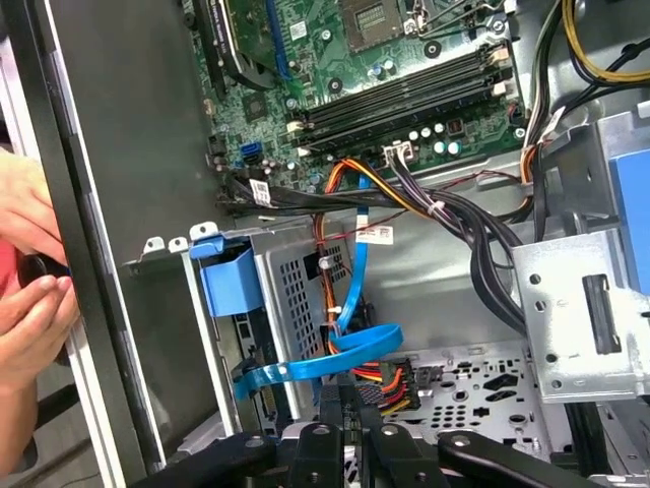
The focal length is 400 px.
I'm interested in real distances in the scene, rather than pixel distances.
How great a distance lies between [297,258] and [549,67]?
21.0cm

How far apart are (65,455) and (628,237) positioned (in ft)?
4.802

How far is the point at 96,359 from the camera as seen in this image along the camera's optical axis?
8.64 inches

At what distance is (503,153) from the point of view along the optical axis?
0.280 meters

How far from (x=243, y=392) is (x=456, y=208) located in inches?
6.20

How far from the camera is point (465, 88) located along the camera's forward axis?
0.890 feet

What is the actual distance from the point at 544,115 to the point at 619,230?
0.154 meters

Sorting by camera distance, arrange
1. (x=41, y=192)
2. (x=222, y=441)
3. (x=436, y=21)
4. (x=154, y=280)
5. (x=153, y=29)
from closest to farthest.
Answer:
(x=222, y=441) → (x=154, y=280) → (x=436, y=21) → (x=153, y=29) → (x=41, y=192)

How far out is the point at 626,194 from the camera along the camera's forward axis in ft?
0.415

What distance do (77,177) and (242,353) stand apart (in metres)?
0.129

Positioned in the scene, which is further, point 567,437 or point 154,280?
point 154,280

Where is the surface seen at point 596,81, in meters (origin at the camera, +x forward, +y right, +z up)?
(0.228, 0.157, 0.095)

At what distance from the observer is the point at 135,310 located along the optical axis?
227 millimetres

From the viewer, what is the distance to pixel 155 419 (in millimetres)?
221

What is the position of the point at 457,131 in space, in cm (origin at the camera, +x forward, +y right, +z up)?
(27.9, 9.4, 8.1)

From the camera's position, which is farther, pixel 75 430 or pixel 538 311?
pixel 75 430

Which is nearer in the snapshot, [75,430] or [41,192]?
[41,192]

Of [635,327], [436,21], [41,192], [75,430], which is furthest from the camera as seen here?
[75,430]

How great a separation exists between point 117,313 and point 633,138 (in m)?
0.241

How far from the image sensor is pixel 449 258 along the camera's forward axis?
315 millimetres

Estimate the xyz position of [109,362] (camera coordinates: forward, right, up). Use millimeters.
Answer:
(217, -116, -62)

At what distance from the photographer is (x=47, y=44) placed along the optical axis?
211 mm

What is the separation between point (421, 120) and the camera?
286mm
